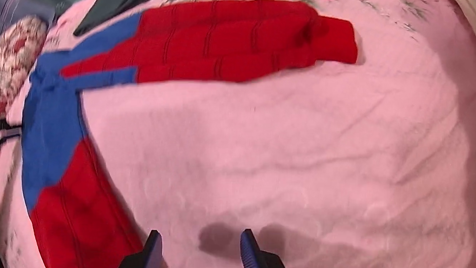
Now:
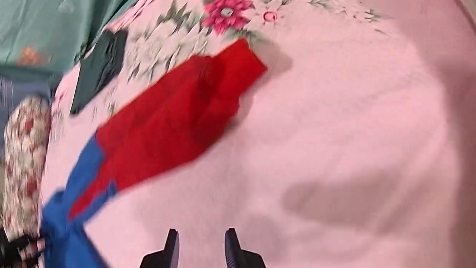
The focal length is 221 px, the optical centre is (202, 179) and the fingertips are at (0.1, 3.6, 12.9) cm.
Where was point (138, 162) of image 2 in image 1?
[185, 57]
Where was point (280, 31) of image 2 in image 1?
[334, 8]
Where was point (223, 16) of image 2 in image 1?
out of view
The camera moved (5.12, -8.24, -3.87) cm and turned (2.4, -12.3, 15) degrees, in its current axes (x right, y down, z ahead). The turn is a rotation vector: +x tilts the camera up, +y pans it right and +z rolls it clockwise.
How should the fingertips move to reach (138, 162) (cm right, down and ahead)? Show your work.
In image 1: (185, 57)
Lens distortion: too large to triangulate
Depth by eye ≈ 25.2 cm
Right of the camera ≈ -7.6 cm
Down from the camera ≈ -2.1 cm
From the fingertips = (right, down, depth) - fingertips = (-7.6, -2.1, 25.2) - (0.1, 3.6, 12.9) = (-7.7, -5.7, 12.3) cm
Between the fingers? no
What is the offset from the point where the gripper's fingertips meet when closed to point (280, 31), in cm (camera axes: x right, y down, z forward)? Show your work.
In image 1: (334, 8)
Lens distortion: too large to triangulate
Depth by eye ≈ 18.3 cm
Right of the camera ≈ 8.1 cm
Down from the camera ≈ -15.4 cm
From the fingertips = (right, down, depth) - fingertips = (8.1, -15.4, 18.3) - (0.1, 3.6, 12.9) = (8.0, -19.0, 5.4) cm
Between the fingers? no
